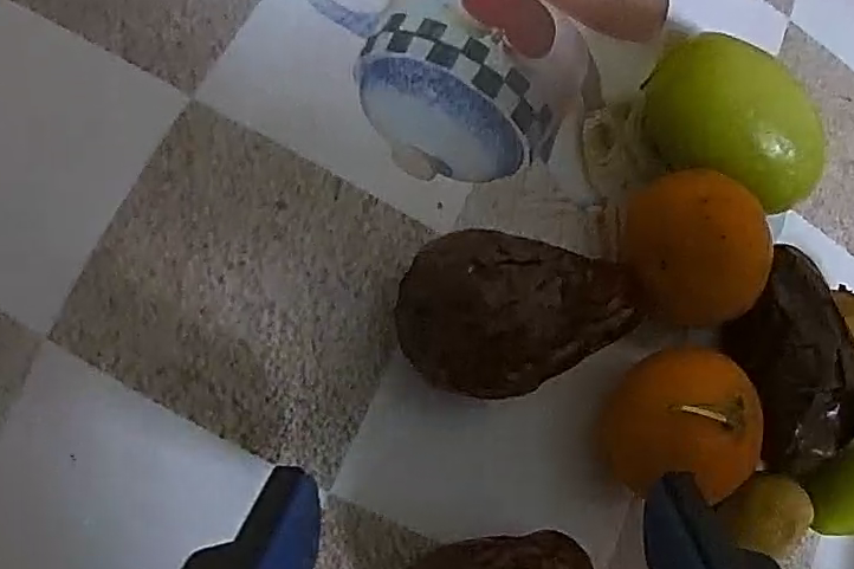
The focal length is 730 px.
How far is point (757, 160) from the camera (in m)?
0.157
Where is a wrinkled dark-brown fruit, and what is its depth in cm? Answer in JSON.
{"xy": [498, 315], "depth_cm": 12.9}
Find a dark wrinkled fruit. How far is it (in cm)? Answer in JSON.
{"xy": [794, 347], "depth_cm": 15.0}
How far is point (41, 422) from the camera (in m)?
0.121
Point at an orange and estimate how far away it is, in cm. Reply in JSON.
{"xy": [696, 234], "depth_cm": 14.7}
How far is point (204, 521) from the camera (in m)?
0.129
